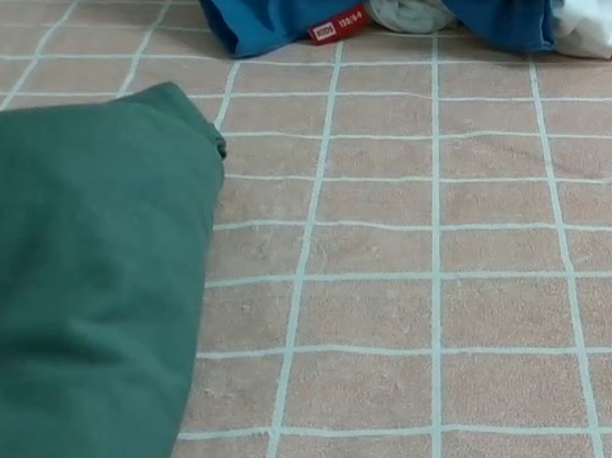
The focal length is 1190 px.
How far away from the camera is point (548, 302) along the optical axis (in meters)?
0.407

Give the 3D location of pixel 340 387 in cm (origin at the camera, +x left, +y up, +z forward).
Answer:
(-1.0, -5.0, 37.4)

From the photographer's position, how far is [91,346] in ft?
1.070

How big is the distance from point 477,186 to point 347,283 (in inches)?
3.43

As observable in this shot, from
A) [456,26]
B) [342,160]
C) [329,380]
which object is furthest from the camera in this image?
[456,26]

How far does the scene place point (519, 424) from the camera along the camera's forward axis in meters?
0.352

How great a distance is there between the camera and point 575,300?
1.332 feet

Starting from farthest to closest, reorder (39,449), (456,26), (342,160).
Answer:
(456,26), (342,160), (39,449)

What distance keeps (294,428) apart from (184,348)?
0.133ft

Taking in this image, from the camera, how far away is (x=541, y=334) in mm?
390

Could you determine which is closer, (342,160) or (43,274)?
(43,274)

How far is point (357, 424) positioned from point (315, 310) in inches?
2.44

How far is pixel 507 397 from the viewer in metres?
0.364

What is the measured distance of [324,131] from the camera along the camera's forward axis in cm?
53.1

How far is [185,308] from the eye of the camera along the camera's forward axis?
1.188 feet

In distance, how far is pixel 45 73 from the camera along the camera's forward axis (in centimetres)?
59.2

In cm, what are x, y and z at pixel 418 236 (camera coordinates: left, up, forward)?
(-4.2, -0.3, 44.9)

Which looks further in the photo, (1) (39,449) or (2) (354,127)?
(2) (354,127)

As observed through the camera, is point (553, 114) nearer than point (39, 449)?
No

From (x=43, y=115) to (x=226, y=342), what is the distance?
93 millimetres

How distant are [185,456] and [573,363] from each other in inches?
4.92

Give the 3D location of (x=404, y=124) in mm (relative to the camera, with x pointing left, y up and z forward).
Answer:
(-44, 47, 532)

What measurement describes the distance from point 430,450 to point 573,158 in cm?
19.6
